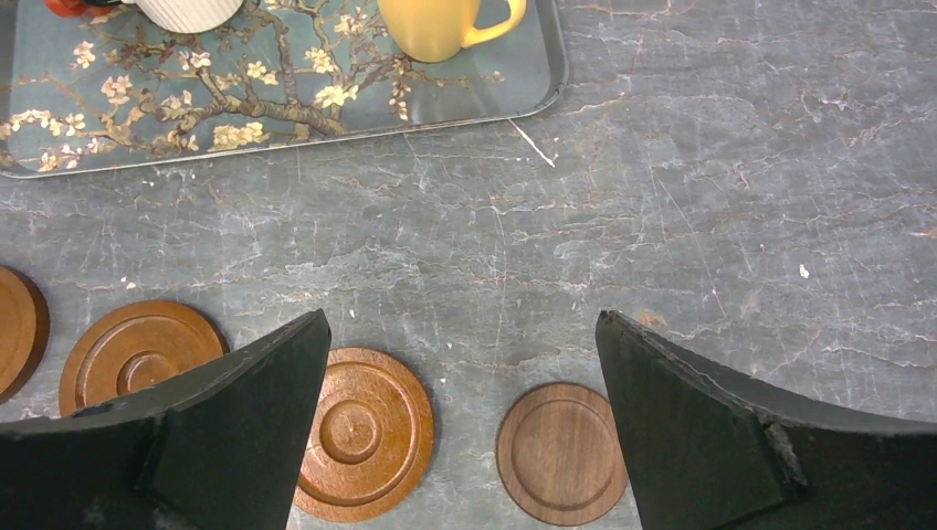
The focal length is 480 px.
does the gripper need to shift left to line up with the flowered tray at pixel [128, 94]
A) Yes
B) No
A)
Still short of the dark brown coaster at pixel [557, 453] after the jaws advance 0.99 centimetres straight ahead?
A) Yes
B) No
A)
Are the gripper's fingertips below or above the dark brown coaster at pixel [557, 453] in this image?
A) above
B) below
A)
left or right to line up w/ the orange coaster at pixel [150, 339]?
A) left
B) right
A)
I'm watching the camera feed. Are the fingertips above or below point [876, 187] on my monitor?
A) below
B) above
A)
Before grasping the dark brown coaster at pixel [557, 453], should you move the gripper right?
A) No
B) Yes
B)
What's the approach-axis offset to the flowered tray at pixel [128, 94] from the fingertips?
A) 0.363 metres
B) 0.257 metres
B)
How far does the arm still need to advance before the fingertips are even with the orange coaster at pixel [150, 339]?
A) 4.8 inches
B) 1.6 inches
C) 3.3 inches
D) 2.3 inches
C)
